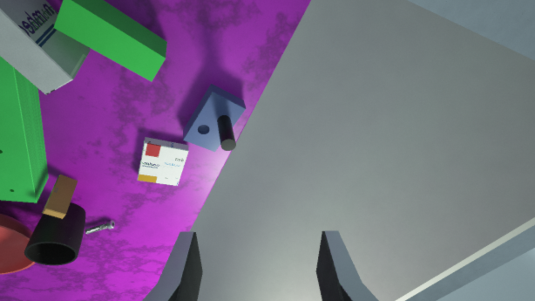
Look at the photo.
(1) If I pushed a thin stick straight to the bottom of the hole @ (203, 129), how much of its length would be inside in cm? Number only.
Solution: 0.6
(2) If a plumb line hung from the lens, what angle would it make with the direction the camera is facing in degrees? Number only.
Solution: 43
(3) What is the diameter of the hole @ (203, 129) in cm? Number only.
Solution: 1.3
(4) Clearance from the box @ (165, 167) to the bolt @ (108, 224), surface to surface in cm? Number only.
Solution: 10.1
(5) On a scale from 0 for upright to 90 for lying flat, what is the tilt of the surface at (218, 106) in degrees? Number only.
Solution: 90
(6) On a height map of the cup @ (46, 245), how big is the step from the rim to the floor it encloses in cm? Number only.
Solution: 6.0
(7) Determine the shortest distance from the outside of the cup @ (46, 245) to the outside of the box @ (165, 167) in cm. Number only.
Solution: 9.8
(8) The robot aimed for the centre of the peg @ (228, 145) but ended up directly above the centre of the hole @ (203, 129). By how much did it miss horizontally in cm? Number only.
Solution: 2.5
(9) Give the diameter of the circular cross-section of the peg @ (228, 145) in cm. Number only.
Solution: 1.5
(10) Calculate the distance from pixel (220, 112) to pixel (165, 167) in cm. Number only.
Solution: 10.6
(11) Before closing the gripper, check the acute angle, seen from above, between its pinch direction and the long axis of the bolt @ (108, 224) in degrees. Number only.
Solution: 12
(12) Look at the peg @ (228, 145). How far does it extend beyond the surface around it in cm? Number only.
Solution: 4.3
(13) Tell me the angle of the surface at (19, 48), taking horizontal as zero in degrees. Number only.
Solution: 0
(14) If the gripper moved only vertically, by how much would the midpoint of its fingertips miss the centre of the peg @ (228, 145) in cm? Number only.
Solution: 7.8
